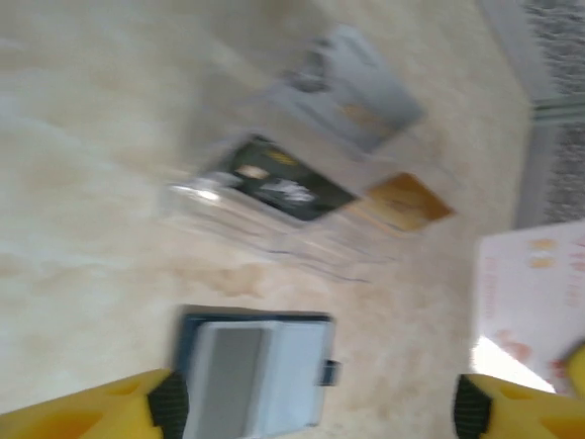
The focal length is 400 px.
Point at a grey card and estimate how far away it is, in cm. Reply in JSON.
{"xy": [342, 88], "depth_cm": 21.6}
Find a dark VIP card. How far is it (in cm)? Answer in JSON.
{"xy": [268, 174], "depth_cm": 23.4}
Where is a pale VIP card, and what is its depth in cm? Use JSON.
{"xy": [540, 275], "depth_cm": 16.1}
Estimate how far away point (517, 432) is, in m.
0.07
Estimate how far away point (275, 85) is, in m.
0.20
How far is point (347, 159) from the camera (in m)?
0.26
